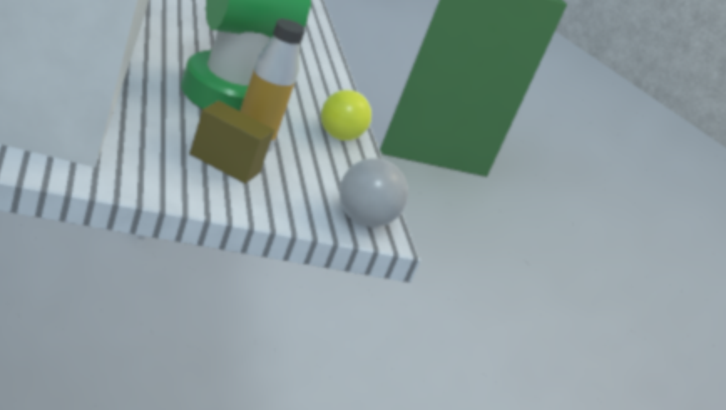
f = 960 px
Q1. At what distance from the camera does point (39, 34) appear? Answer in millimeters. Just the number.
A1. 791

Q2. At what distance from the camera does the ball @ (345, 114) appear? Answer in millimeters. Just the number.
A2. 1038

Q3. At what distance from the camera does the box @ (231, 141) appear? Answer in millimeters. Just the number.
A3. 913

